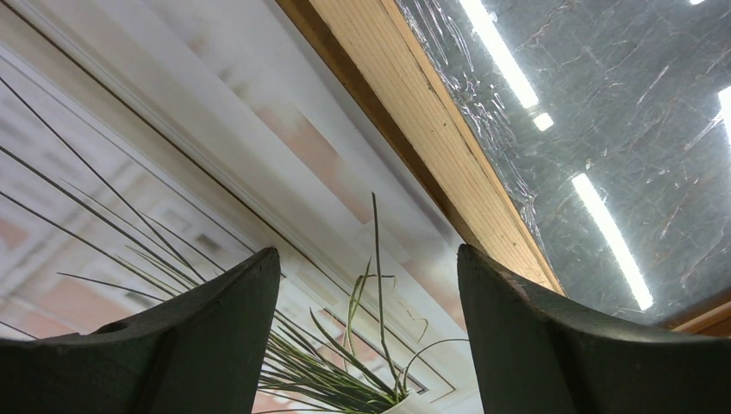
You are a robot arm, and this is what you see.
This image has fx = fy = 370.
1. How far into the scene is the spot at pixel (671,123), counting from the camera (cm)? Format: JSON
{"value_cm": 14.6}
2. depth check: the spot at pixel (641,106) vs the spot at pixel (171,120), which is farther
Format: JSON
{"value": "spot at pixel (641,106)"}
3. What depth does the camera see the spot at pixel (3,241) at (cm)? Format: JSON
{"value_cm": 13.1}
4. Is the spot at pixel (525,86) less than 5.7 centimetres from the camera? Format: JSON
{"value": false}
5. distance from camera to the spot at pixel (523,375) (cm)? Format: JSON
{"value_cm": 8.5}
